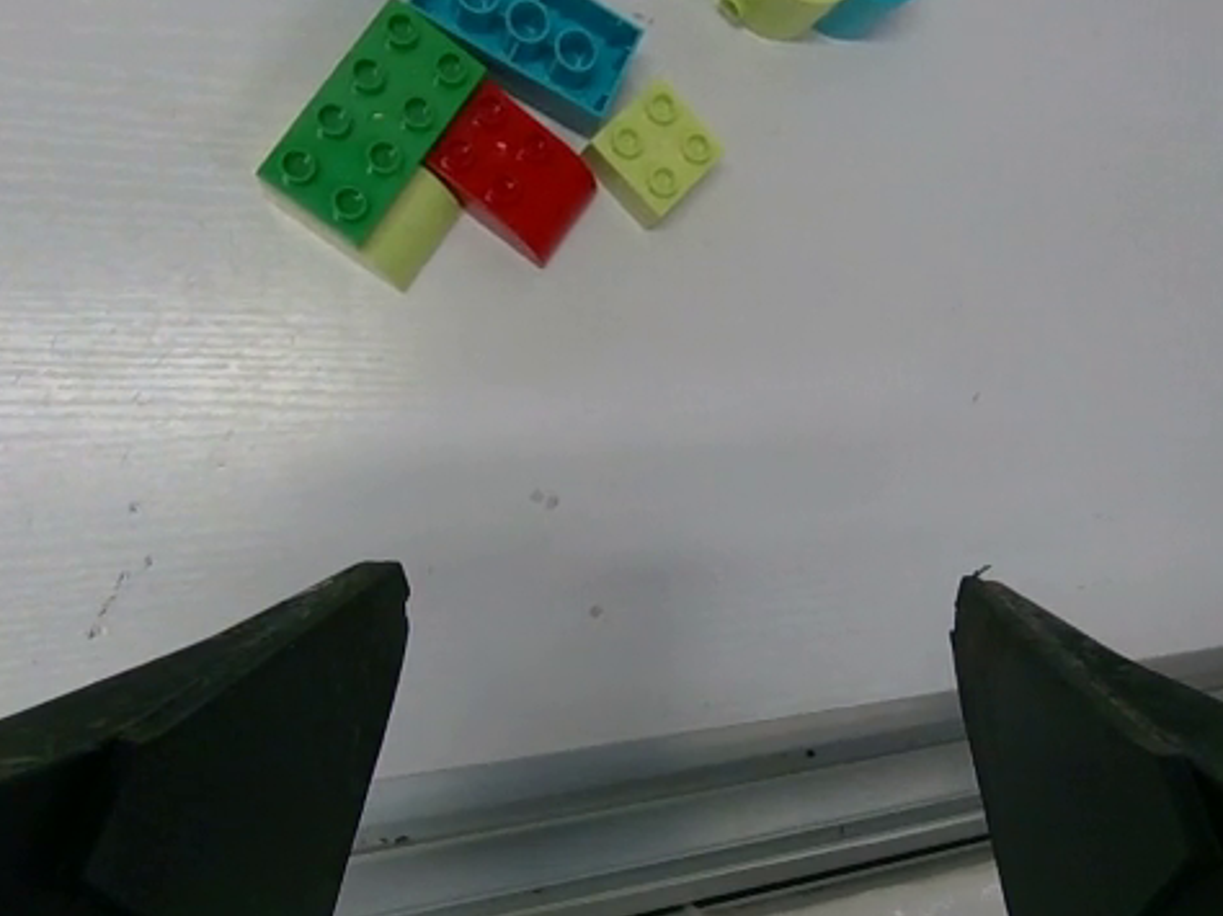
Not the length, the width: how wide is the little yellow-green brick at 654,150, in cm? Roughly is fine. Spell it out. Four centimetres
What is the depth value of the dark green brick at 380,112, in cm? Roughly is fine. Spell it out. Twenty-eight centimetres
Tell me the distance from the viewpoint to the little yellow-green brick at 654,150. In cm, please. Roughly is fine. Spell it out. Thirty-one centimetres
Measure longest side of the dark green brick at 380,112. In cm, please. Roughly is fine. Spell it out. Six centimetres
